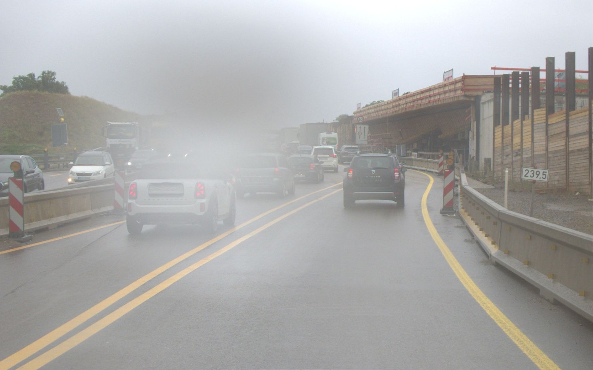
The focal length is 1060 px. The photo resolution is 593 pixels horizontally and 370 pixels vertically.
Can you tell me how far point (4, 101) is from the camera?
19837mm

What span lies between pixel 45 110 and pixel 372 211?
11.6 m

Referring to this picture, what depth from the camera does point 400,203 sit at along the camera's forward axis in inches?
1146

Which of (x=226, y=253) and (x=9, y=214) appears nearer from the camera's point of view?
(x=226, y=253)

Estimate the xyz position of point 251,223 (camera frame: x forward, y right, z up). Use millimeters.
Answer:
(24527, -1001, -978)

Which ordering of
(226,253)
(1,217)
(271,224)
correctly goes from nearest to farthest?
(226,253) → (1,217) → (271,224)

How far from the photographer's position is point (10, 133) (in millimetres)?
19974

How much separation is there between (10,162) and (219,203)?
405 cm

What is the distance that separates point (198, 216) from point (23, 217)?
3304mm

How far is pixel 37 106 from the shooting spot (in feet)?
65.5

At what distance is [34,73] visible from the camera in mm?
19879

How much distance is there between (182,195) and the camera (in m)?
20.7

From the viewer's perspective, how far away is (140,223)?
20.6m

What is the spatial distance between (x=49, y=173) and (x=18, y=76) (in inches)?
76.6

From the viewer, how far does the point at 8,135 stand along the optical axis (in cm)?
1991

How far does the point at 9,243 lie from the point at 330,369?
42.7 feet

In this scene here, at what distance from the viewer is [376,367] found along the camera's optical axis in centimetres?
792

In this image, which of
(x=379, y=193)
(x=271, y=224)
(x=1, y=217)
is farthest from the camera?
(x=379, y=193)

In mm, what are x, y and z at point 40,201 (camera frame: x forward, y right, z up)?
(20050, -4802, -389)

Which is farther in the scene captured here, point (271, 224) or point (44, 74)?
point (271, 224)

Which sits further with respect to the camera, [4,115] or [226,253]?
[4,115]

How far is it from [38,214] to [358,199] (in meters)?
12.2

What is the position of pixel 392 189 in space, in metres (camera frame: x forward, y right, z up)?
(29.26, 2.71, -0.23)
